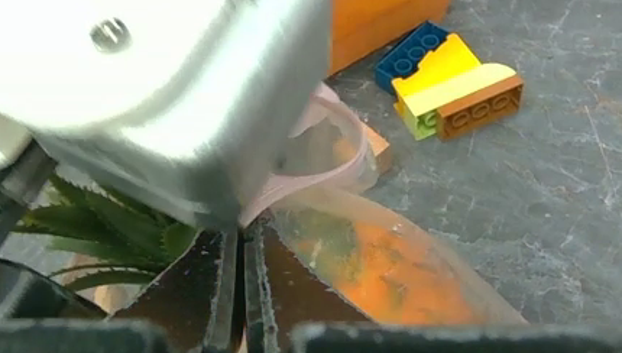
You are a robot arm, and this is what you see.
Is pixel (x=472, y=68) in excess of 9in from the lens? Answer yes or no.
Yes
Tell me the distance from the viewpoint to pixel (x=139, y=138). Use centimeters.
8.0cm
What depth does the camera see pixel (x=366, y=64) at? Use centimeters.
52.2cm
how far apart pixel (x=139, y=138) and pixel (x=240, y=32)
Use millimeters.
20mm
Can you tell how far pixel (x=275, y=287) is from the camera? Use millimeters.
94mm
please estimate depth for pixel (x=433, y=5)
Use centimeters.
49.7cm
